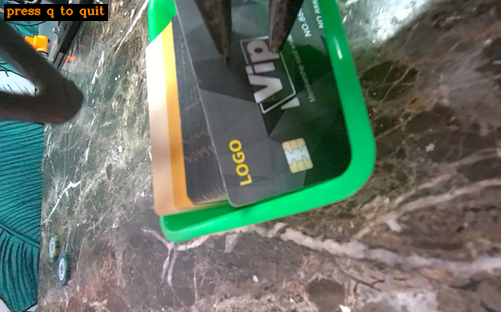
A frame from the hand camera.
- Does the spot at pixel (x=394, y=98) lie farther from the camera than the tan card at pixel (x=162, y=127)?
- No
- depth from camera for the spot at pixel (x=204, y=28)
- It's roughly 104 millimetres from the lens.
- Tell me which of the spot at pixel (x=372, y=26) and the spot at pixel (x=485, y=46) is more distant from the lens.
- The spot at pixel (x=372, y=26) sits farther back.
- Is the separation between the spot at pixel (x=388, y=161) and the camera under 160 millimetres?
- Yes
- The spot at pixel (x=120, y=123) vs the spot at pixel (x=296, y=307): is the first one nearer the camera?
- No
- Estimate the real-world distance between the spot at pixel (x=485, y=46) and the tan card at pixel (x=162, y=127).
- Around 121 millimetres.
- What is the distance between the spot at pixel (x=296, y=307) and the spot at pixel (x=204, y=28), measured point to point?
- approx 116 millimetres
